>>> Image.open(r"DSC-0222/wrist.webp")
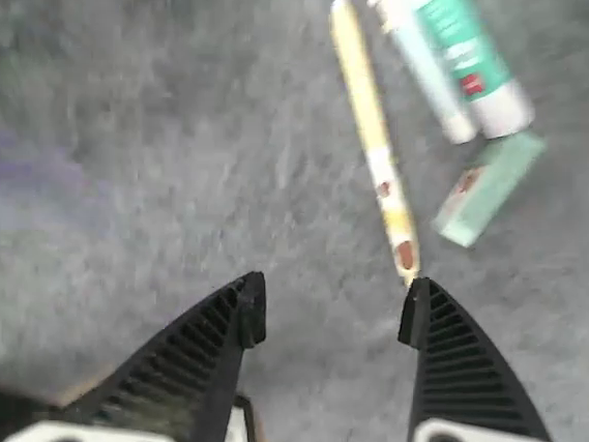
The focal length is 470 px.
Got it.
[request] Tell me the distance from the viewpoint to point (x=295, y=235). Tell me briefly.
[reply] It's 24.1 centimeters away.
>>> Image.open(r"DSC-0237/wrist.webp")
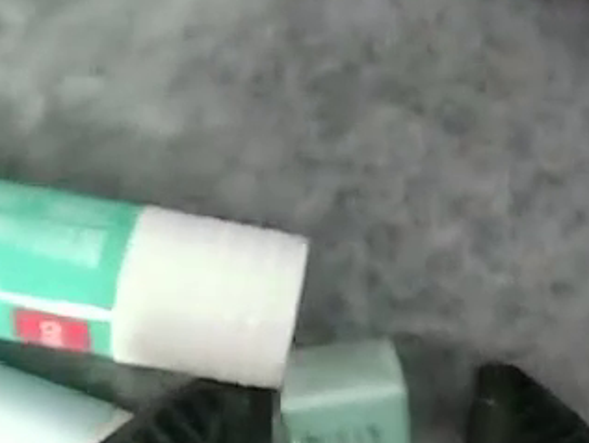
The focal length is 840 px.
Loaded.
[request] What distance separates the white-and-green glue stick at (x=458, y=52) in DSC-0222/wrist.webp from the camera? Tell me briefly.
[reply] Its depth is about 20.4 centimeters.
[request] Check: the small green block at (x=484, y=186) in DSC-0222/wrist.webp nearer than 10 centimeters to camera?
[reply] no
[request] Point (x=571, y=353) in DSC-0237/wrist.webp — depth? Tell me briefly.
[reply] The depth is 11.7 centimeters.
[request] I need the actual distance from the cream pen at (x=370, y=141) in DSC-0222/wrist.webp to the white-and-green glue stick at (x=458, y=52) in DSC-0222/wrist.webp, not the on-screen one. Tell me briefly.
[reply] Approximately 5.5 centimeters.
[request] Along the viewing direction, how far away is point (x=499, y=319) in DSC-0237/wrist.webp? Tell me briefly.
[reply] 11.6 centimeters from the camera.
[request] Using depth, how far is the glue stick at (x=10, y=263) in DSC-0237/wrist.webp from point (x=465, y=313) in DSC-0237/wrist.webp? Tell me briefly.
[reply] ~6.1 centimeters
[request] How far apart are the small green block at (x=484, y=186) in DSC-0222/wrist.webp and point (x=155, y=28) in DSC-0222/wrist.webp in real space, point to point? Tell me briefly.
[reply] Looks like 16.9 centimeters.
